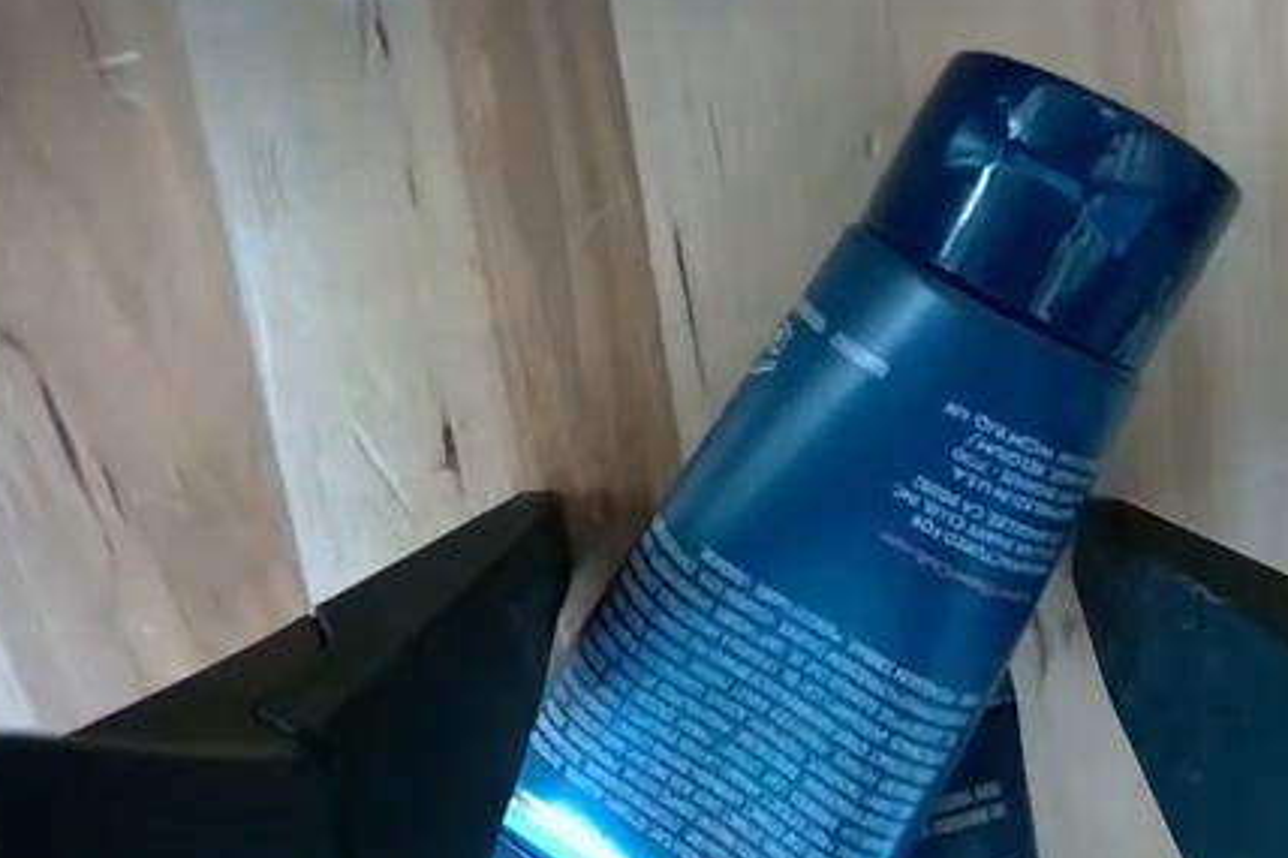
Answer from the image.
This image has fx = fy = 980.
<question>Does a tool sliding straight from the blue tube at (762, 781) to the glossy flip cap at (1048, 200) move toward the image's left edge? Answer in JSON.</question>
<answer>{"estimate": "no"}</answer>
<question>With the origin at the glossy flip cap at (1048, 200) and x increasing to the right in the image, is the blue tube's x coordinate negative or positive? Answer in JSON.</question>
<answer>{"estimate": "negative"}</answer>
